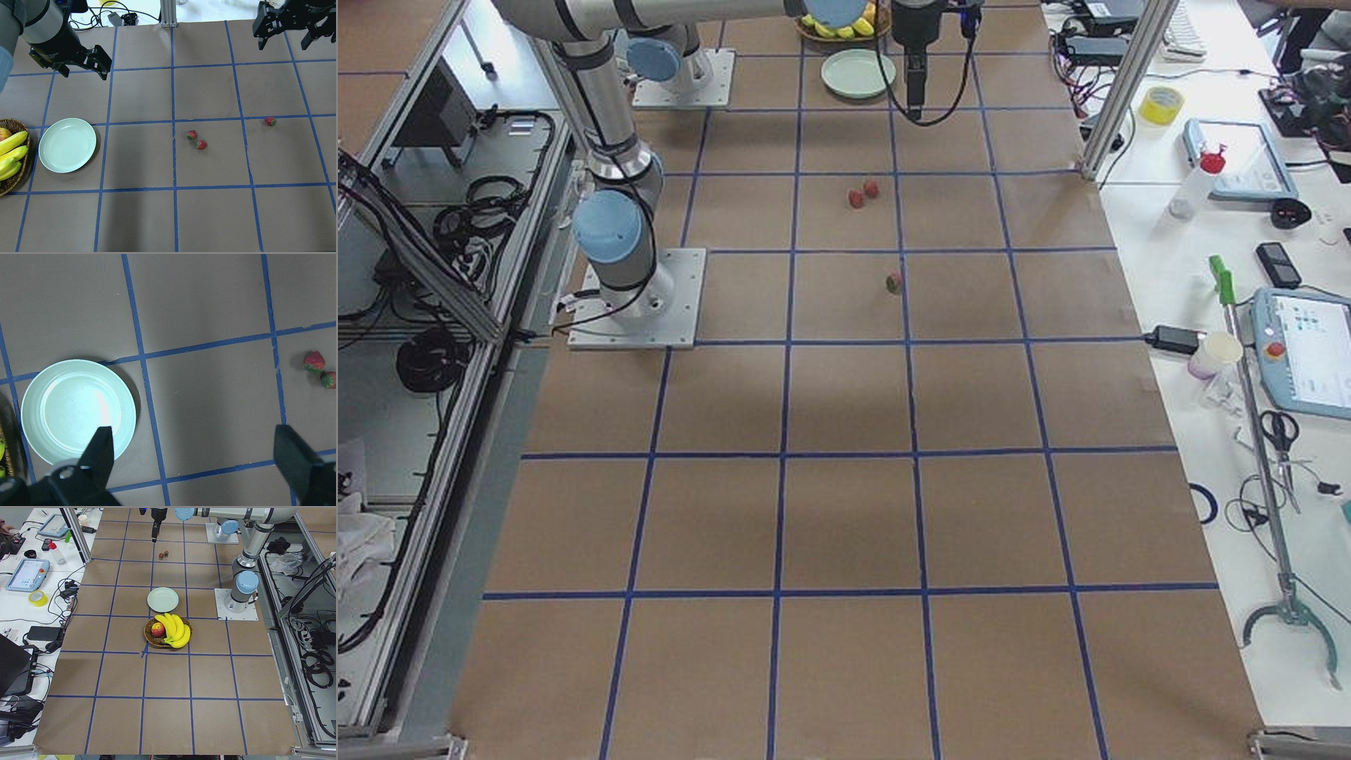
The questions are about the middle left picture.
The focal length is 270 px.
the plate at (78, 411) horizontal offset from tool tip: left 183 mm
